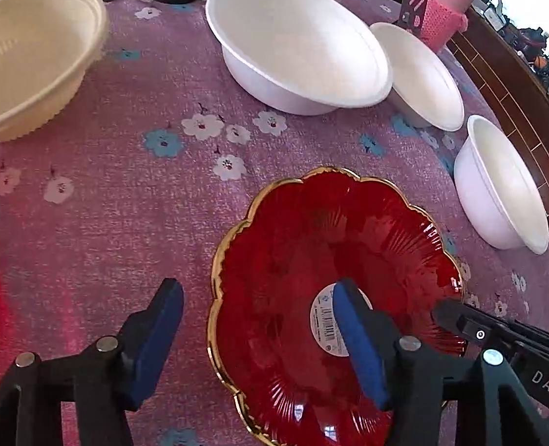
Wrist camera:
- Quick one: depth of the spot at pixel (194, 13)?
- around 243 millimeters
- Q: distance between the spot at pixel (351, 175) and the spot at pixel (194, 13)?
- around 235 millimeters
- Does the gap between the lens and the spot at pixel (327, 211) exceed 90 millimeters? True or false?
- true
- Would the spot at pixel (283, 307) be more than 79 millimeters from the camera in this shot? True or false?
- true
